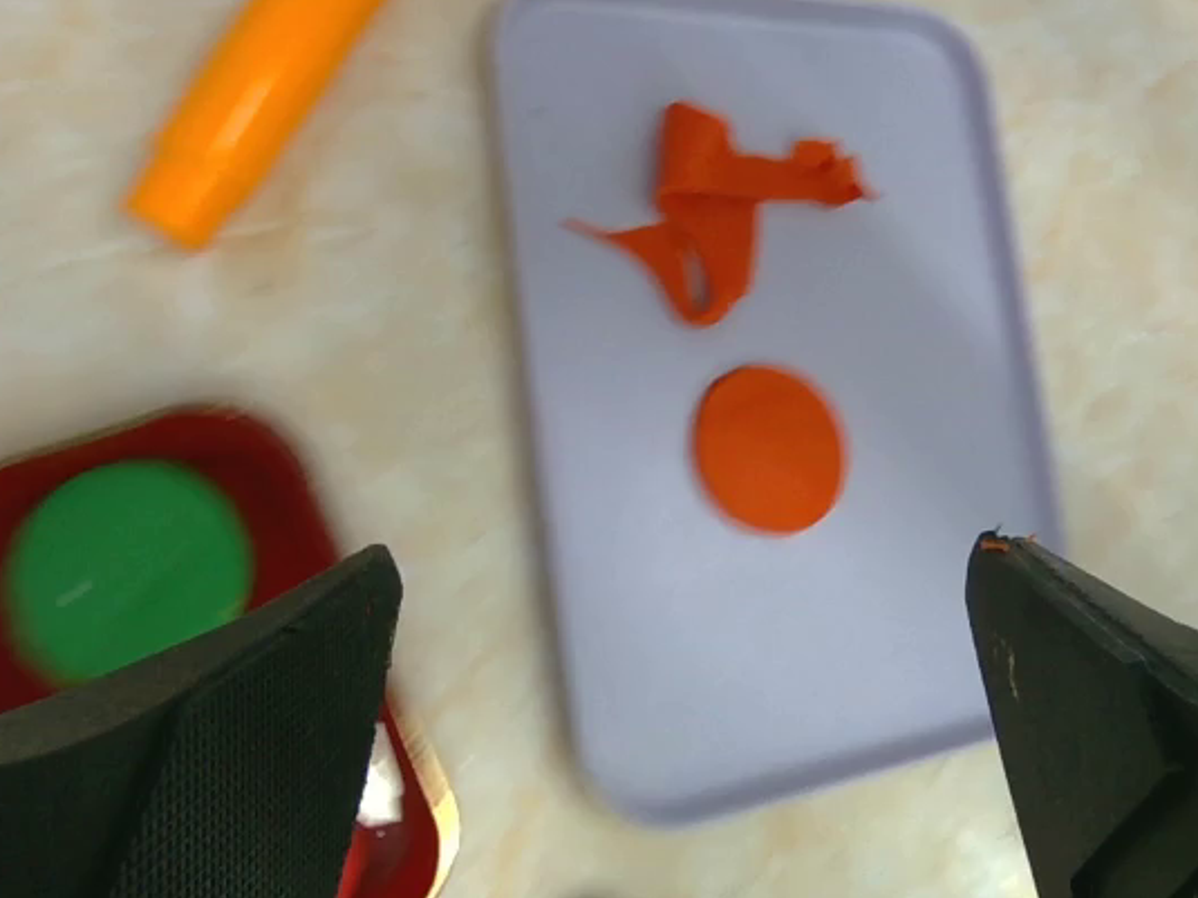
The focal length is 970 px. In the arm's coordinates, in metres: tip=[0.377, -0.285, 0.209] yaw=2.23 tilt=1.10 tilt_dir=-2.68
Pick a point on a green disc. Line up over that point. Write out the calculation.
Green disc: at (133, 558)
Where the gripper would land: (487, 597)
Error right in the picture ≈ -0.104 m
Error up in the picture ≈ 0.009 m
Picture right, in the arm's axes = (cos(yaw), sin(yaw)) = (cos(2.23), sin(2.23)) = (-0.612, 0.790)
Picture up, in the arm's axes = (-sin(yaw), cos(yaw)) = (-0.790, -0.612)
Move = error right · picture right + error up · picture up = -0.104 · (-0.612, 0.790) + 0.009 · (-0.790, -0.612) = (0.057, -0.088) m
New position = tip + move = (0.377, -0.285) + (0.057, -0.088) = (0.434, -0.373) m
Length of the move = √(0.057² + (-0.088)²) = 0.105 m
Lined up already (within 0.02 m)? 0.105 ≥ 0.02, so no
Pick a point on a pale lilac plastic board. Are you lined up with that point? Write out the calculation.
Pale lilac plastic board: at (771, 672)
Where the gripper would land: (487, 597)
Error right in the picture ≈ 0.107 m
Error up in the picture ≈ -0.026 m
Picture right, in the arm's axes = (cos(yaw), sin(yaw)) = (cos(2.23), sin(2.23)) = (-0.612, 0.790)
Picture up, in the arm's axes = (-sin(yaw), cos(yaw)) = (-0.790, -0.612)
Move = error right · picture right + error up · picture up = 0.107 · (-0.612, 0.790) + (-0.026) · (-0.790, -0.612) = (-0.045, 0.100) m
New position = tip + move = (0.377, -0.285) + (-0.045, 0.100) = (0.332, -0.185) m
Length of the move = √((-0.045)² + 0.100²) = 0.110 m
Lined up (within 0.02 m)? 0.110 ≥ 0.02, so no
